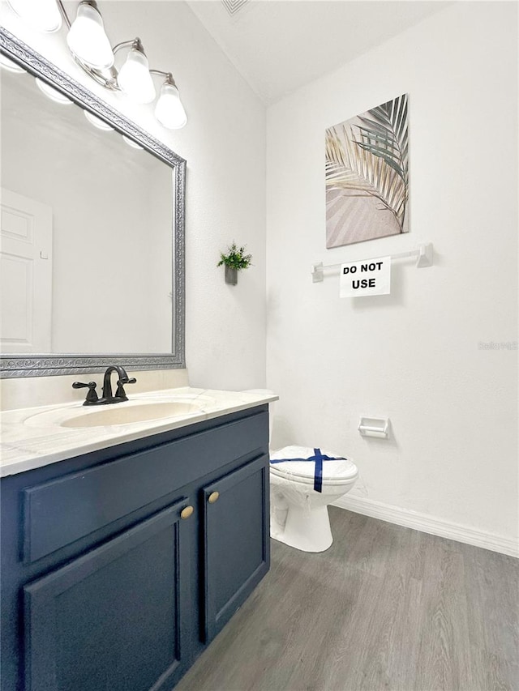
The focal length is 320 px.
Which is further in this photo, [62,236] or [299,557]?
[299,557]

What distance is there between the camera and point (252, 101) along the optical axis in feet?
7.21

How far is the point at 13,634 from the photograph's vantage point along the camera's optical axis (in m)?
0.55

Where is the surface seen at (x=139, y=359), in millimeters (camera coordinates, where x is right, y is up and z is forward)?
(-523, -60, 1397)

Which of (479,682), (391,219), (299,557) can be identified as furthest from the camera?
(391,219)

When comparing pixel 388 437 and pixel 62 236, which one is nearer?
pixel 62 236

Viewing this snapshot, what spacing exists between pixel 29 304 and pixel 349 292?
1534 mm

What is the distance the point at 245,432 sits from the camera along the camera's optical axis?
115 centimetres

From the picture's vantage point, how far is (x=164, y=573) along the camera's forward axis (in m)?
0.83

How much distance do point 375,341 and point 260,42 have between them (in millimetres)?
1873

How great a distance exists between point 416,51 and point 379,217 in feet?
2.92

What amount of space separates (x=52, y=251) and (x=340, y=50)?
204 cm

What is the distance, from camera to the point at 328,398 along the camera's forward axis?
2055 mm

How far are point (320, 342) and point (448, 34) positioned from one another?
69.1 inches

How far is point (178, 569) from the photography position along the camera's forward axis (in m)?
0.86

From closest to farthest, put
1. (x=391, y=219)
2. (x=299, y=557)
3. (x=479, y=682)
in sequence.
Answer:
1. (x=479, y=682)
2. (x=299, y=557)
3. (x=391, y=219)

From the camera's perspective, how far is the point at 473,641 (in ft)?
3.52

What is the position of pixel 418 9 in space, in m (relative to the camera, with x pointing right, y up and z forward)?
(0.84, 1.77, 1.69)

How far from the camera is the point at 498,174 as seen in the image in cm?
156

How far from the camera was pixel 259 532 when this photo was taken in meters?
1.23

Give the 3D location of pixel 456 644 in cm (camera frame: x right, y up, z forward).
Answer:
(65, -99, 106)

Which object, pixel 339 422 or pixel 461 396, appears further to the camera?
pixel 339 422

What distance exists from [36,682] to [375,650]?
0.98 meters
